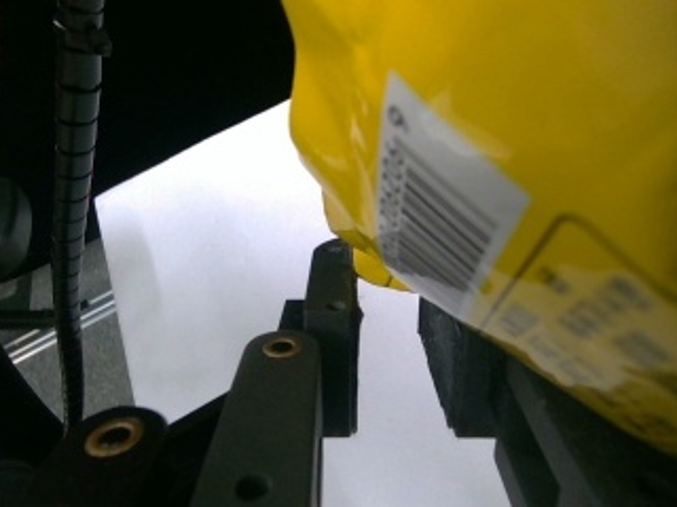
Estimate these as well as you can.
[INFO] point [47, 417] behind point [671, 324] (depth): 31.4 cm.
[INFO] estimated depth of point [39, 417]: 35.4 cm.
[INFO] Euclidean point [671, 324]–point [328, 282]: 5.8 cm.
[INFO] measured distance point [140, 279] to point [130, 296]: 1.4 cm.
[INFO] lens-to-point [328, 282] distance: 9.3 cm.
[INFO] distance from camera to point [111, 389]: 106.5 cm.
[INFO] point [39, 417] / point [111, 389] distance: 79.3 cm.
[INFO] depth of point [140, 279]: 31.2 cm.
